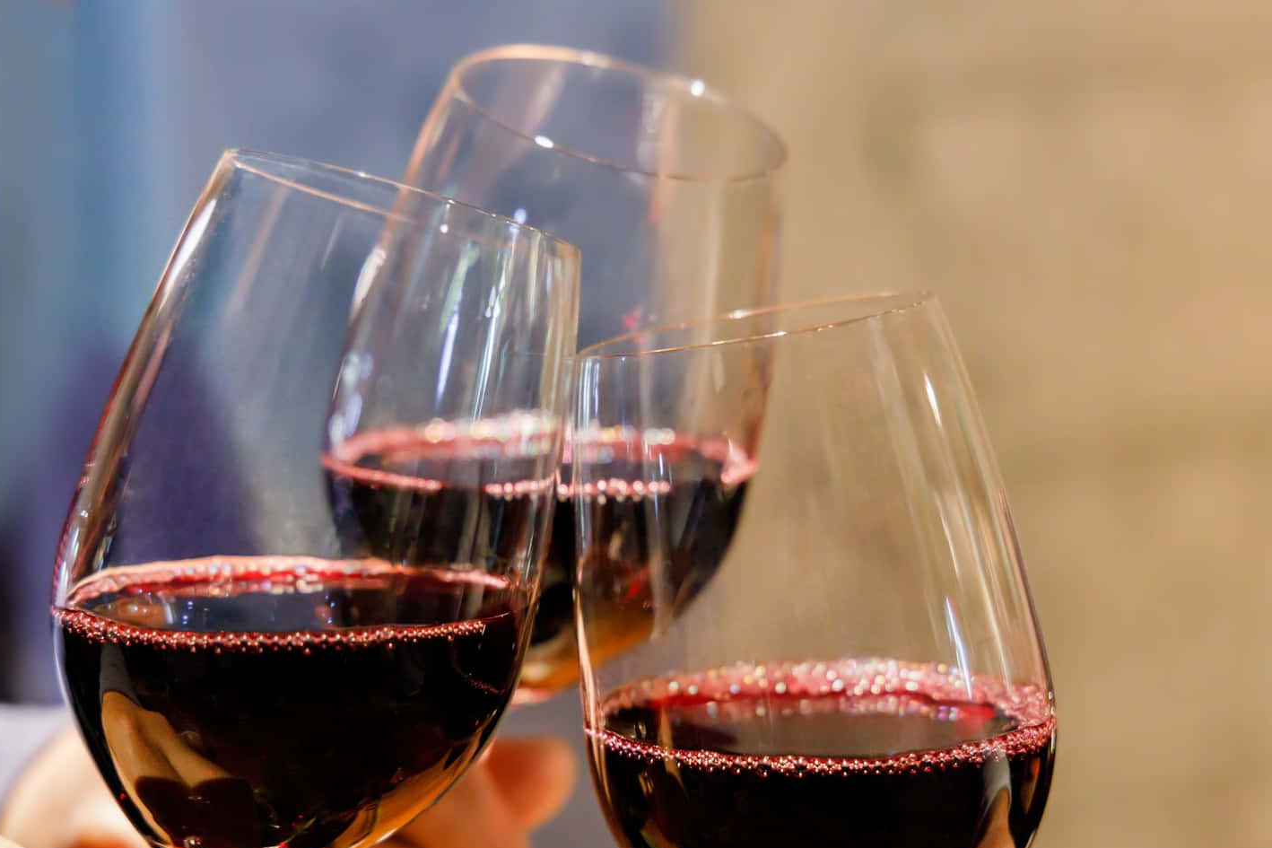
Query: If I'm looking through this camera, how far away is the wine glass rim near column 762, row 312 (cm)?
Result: 43.7cm
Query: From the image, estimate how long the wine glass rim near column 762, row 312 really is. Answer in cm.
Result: 7.0cm
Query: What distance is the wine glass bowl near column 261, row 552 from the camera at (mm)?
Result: 415mm
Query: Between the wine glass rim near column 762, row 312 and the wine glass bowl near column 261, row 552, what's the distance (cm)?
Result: 10.9cm
